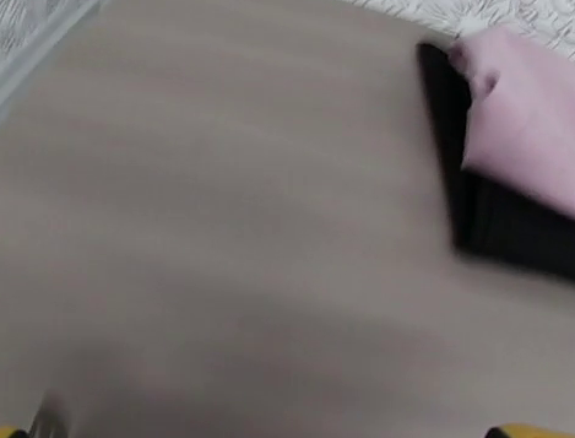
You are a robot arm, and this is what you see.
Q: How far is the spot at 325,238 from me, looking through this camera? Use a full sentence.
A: The distance from the camera to the spot at 325,238 is 24.1 cm.
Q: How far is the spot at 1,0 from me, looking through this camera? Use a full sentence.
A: The distance from the camera to the spot at 1,0 is 29.0 cm.
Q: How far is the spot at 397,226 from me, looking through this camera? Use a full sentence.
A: The distance from the camera to the spot at 397,226 is 25.7 cm.
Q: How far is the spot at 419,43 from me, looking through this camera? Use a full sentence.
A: The distance from the camera to the spot at 419,43 is 38.8 cm.
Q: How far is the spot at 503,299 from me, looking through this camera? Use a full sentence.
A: The distance from the camera to the spot at 503,299 is 24.1 cm.
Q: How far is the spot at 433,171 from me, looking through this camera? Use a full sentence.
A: The distance from the camera to the spot at 433,171 is 29.2 cm.
